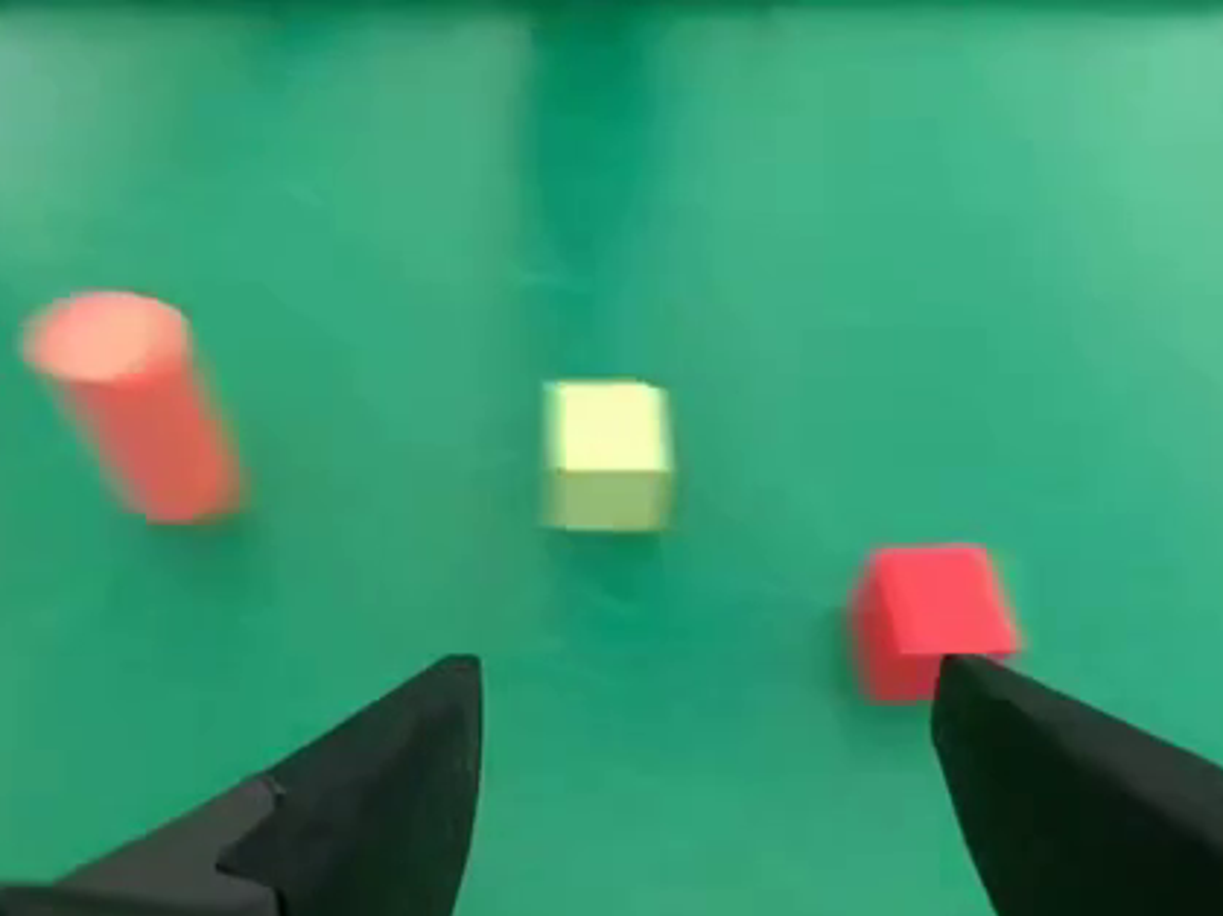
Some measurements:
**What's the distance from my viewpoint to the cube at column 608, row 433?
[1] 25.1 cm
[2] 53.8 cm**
[1]

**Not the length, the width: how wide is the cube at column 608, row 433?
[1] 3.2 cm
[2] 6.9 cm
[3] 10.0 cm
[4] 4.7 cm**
[1]

